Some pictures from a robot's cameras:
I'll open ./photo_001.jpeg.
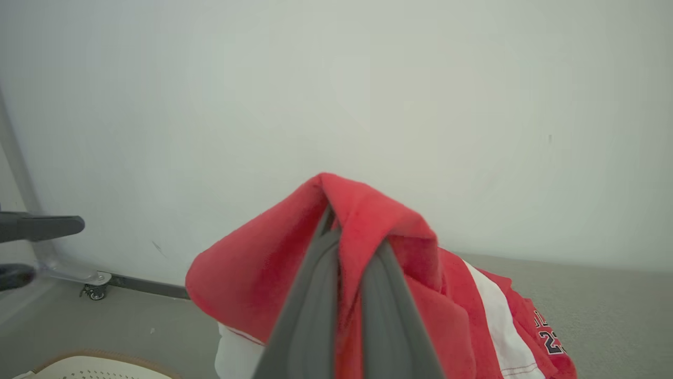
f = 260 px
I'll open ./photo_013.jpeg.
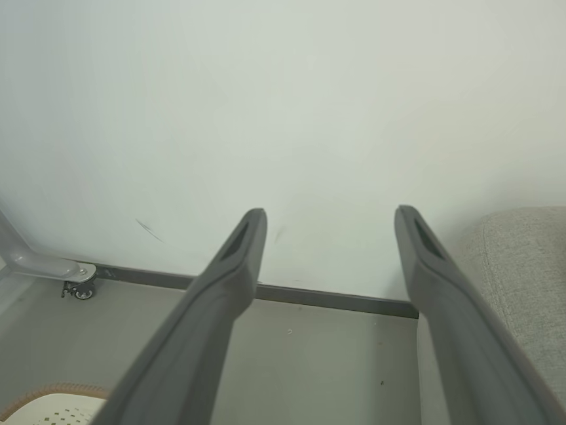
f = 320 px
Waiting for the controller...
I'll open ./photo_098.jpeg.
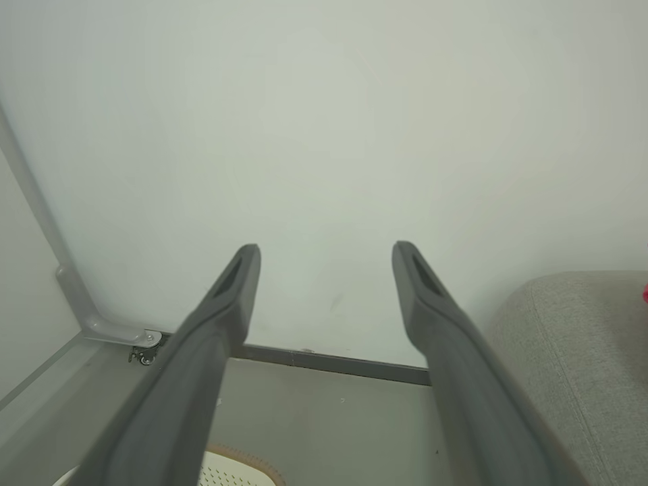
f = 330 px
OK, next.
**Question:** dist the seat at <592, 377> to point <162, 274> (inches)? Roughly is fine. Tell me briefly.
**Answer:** Looks like 27 in.

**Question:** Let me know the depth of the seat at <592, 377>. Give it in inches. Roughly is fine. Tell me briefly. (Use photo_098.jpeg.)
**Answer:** The seat at <592, 377> sits about 11 in away.

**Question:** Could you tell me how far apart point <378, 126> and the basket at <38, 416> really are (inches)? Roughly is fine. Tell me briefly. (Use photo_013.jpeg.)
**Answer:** Straight line: 23 in.

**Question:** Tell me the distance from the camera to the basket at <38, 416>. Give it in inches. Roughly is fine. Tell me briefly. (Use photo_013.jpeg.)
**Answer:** It's 17 in away.

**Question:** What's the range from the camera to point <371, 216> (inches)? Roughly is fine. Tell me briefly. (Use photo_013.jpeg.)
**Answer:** 18 in, roughly.

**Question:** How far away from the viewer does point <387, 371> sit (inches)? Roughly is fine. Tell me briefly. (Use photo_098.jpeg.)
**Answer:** About 26 in.

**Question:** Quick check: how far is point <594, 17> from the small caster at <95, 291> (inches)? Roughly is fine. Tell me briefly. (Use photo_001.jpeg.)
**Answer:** Around 49 in, point to point.

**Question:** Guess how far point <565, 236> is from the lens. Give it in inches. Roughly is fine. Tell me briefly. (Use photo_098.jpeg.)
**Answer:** Close to 18 in.

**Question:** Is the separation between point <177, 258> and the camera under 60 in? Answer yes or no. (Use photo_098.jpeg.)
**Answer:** yes

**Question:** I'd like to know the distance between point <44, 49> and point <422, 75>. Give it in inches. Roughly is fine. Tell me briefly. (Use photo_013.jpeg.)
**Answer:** roughly 19 in

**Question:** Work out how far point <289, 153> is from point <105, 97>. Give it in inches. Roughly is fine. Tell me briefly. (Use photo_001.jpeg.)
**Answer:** Close to 16 in.

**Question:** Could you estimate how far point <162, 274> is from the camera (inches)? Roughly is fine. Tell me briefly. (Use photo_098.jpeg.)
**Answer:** Estimated at 27 in.

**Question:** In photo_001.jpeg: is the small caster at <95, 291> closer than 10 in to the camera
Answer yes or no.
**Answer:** no

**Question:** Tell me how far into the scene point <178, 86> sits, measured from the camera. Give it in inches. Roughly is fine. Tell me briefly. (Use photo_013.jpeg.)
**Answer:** The camera is 16 in from point <178, 86>.

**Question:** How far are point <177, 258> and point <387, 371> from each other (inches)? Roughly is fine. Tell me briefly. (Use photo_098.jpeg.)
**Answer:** roughly 18 in

